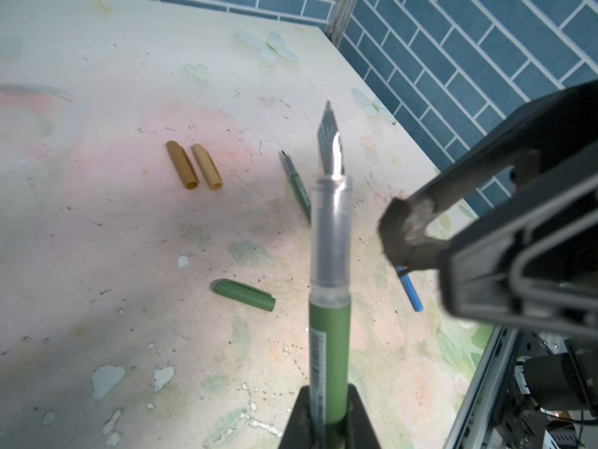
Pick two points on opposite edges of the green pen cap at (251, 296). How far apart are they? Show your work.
True size: about 5.9 cm
Edge pixels: (216, 284), (275, 304)
Size in pixels = sqrt((275 - 216)^2 + (304 - 284)^2) = 62 px
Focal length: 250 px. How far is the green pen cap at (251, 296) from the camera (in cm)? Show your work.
Depth = focal length * true size / size in pixels = 250 * 5.9 / 62 = 23.8 cm
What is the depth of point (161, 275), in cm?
23.4
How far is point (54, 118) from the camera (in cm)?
25.6
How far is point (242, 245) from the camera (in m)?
0.282
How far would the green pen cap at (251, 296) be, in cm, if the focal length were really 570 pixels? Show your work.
Depth = focal length * true size / size in pixels = 570 * 5.9 / 62 = 54.2 cm
